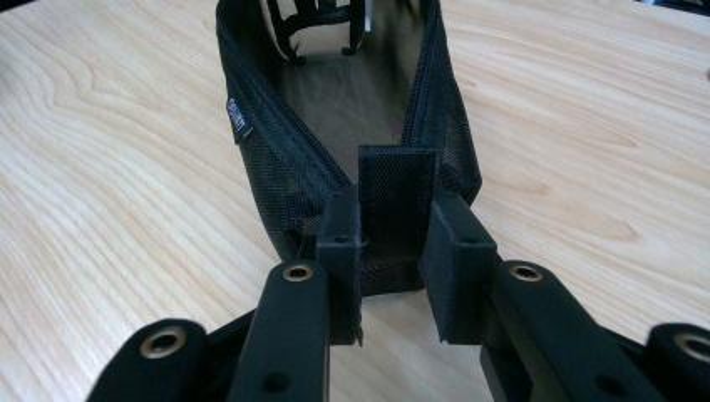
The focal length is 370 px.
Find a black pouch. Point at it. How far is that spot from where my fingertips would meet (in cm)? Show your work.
Where the fingertips would meet: pixel (383, 222), depth ≈ 11.2 cm
Black pouch: pixel (349, 116), depth ≈ 22.4 cm
Forward = object depth − fingertip depth = 22.4 − 11.2 = 11.2 cm
Right of the fingertips ≈ -1.2 cm
Down from the fingertips ≈ -5.8 cm
Straight-line distance = √(forward² + right² + down²) = √(11.2² + (-1.2)² + (-5.8)²) = 12.7 cm
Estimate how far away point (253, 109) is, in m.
0.128
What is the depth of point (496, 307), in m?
0.072
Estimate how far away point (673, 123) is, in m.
0.213
